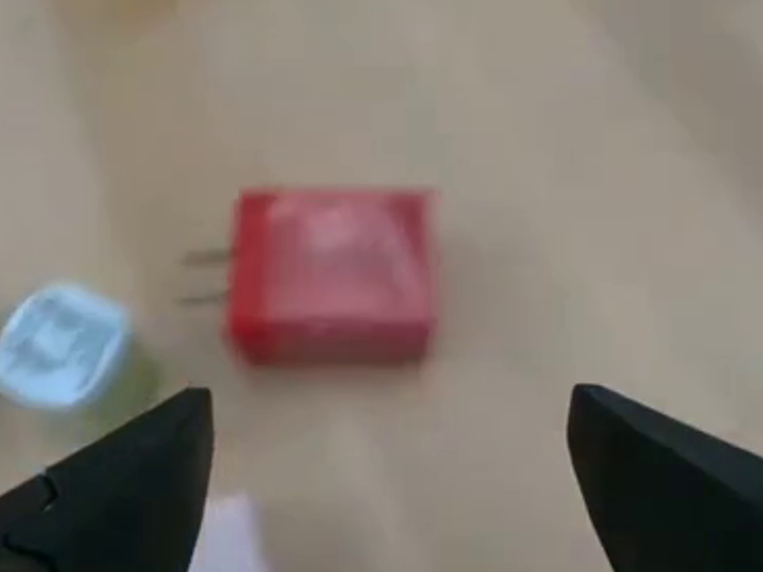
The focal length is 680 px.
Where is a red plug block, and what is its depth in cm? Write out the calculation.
Position in the image: (334, 276)
Endpoints: (229, 277), (434, 277)
Apparent size = 434 - 229 = 205 px
Actual size ≈ 5.5 cm
Depth = focal length * actual size / apparent size = 680 * 5.5 / 205 = 18.2 cm
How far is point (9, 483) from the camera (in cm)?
18.6
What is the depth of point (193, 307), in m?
0.21
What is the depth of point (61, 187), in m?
0.23
